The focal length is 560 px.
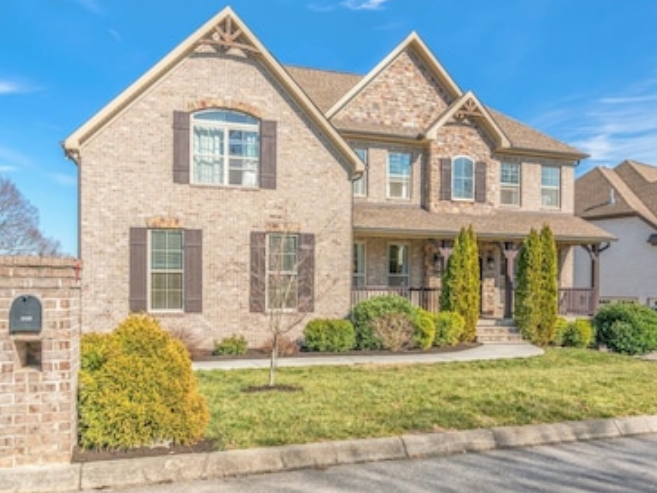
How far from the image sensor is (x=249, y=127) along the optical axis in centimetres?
1500

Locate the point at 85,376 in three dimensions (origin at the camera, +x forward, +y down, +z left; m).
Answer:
(5.13, 1.22, 2.26)

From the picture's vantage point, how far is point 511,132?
2092 cm

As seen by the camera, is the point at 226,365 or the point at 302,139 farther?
the point at 302,139

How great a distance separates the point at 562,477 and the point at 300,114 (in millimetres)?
12382

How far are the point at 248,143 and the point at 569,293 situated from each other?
12.0 meters

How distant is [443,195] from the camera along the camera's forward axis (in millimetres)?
18828

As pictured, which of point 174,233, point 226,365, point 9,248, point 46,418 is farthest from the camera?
point 9,248

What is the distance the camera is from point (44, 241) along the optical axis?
4068 cm

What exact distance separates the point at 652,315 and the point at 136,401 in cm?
1469

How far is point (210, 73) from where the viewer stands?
14671mm

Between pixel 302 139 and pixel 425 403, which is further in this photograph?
pixel 302 139

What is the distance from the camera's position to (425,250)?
18.4 m

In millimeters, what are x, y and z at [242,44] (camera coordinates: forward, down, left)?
(14920, -5215, 2216)

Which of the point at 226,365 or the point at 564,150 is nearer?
the point at 226,365

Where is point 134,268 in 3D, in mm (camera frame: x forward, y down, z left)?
(13666, 549, 4743)

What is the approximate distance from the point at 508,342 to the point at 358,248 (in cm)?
544

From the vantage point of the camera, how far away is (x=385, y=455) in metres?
5.30

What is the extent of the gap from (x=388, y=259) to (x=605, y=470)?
1337cm

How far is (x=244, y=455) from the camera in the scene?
4.92m

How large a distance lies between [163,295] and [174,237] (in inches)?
58.3

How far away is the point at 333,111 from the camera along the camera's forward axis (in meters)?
18.1

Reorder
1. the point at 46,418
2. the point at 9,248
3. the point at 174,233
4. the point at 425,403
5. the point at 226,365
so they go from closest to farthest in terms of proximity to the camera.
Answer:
the point at 46,418 < the point at 425,403 < the point at 226,365 < the point at 174,233 < the point at 9,248
